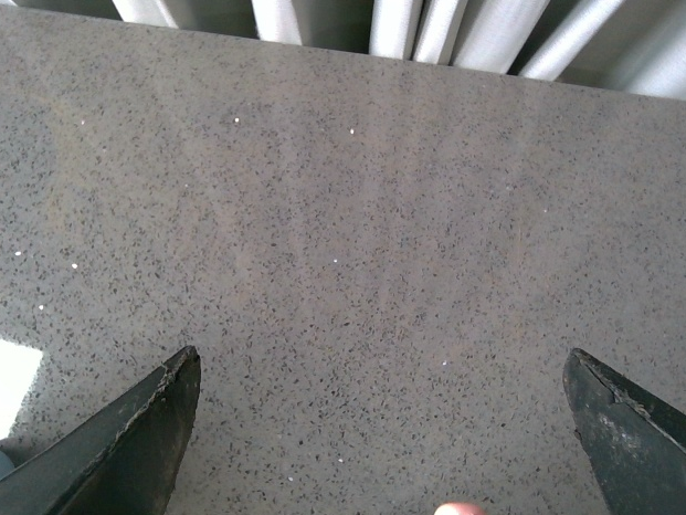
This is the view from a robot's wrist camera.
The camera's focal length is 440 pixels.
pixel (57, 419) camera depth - 10.2 inches
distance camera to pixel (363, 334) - 11.1 inches
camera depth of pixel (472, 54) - 14.3 inches
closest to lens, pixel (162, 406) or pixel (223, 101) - pixel (162, 406)
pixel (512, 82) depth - 14.5 inches
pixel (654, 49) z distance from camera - 14.1 inches
